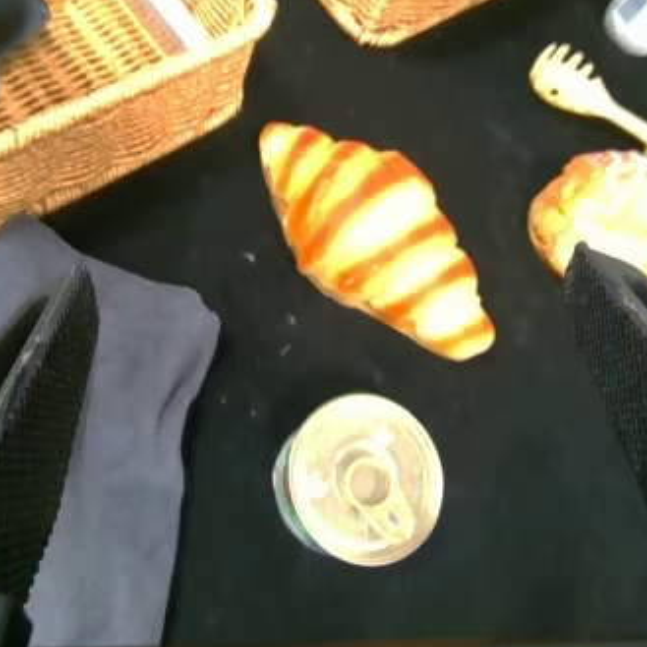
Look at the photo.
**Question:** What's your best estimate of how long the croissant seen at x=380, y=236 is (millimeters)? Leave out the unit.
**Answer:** 125

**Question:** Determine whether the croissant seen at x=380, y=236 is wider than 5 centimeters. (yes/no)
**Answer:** yes

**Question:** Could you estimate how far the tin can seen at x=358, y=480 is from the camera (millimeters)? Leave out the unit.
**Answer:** 256

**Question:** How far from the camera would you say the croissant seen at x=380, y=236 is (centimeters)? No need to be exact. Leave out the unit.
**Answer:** 30

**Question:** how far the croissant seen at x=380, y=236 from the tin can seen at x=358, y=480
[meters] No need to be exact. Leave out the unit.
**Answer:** 0.11

